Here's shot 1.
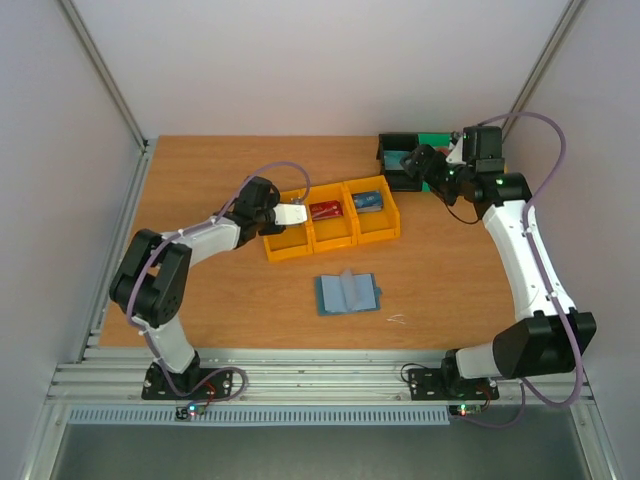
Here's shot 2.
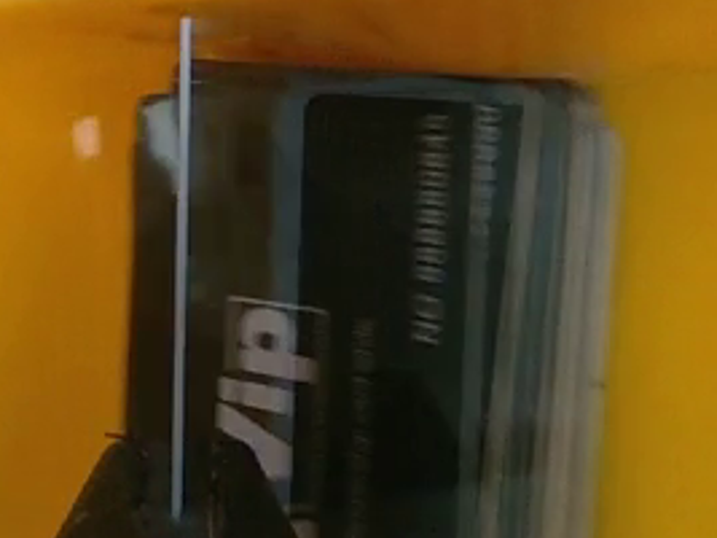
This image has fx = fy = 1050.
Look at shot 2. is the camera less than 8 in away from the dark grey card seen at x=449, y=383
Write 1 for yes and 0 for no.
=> 1
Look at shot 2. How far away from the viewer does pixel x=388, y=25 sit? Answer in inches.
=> 4.2 in.
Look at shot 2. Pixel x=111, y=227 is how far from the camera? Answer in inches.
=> 5.7 in.
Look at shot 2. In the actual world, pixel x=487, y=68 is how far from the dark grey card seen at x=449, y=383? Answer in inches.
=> 1.5 in.
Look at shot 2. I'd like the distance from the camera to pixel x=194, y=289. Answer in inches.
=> 5.6 in.
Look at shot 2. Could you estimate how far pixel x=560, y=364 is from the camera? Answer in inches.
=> 5.3 in.
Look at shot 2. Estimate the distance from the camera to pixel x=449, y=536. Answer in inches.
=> 5.1 in.
